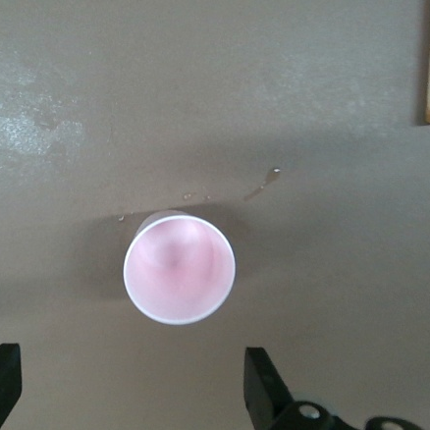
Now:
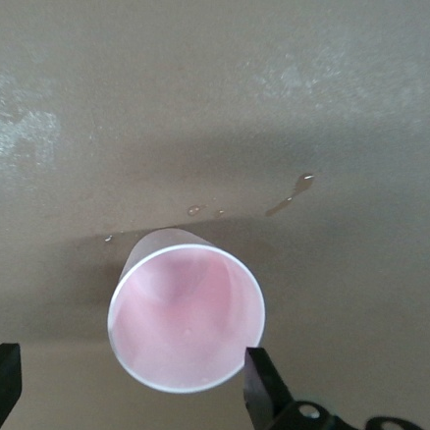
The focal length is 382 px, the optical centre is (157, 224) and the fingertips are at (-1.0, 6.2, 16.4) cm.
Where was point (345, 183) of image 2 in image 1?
[305, 175]
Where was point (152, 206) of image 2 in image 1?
[155, 193]
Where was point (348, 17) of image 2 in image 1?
[304, 47]
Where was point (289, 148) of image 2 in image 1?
[260, 148]
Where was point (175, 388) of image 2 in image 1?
[172, 320]
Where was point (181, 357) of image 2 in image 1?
[176, 303]
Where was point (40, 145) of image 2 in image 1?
[70, 147]
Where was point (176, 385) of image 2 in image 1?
[172, 318]
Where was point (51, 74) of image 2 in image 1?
[79, 92]
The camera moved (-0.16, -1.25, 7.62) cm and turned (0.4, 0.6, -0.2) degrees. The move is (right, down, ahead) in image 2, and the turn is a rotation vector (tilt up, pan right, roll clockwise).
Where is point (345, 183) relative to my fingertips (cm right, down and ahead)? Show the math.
Same point in image 1: (305, 175)
Lens distortion: small
With the camera's turn undone = (305, 175) rotated by (-0.4, -0.6, 0.2) degrees = (300, 178)
Shift in x = 300 − 345 = -45 px
Pixels from centre = 300 − 157 = 143 px
Depth = (focal length × move right − pixels from centre × move ahead) ÷ shift = (382 × (-0.16) − 143 × 7.62) ÷ (-45) = (-61.12 − 1089.66) ÷ (-45) = -1150.78 ÷ (-45) = 25.6 cm
Right of the camera = (x − centre x) × depth ÷ focal length = (345 − 157) × 25.6 ÷ 382 = 12.6 cm
Down from the camera = (y − centre y) × depth ÷ focal length = (183 − 224) × 25.6 ÷ 382 = -2.7 cm
From the fingertips = (right, down, depth) − fingertips = (12.6, -2.7, 25.6) − (-1.0, 6.2, 16.4) = (13.6, -8.9, 9.2) cm
If I closed now, would that point be between the fingertips? no
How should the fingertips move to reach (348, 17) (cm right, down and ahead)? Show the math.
Same point in image 1: (304, 47)
Lens distortion: small
With the camera's turn undone = (304, 47) rotated by (-0.4, -0.6, 0.2) degrees = (300, 51)
Shift in x = 300 − 348 = -48 px
Pixels from centre = 300 − 157 = 143 px
Depth = (focal length × move right − pixels from centre × move ahead) ÷ shift = (382 × (-0.16) − 143 × 7.62) ÷ (-48) = (-61.12 − 1089.66) ÷ (-48) = -1150.78 ÷ (-48) = 24.0 cm
Right of the camera ≈ 12.1 cm
Down from the camera ≈ -13.2 cm
From the fingertips = (right, down, depth) − fingertips = (12.1, -13.2, 24.0) − (-1.0, 6.2, 16.4) = (13.1, -19.4, 7.6) cm
If I closed now, would that point be between the fingertips? no
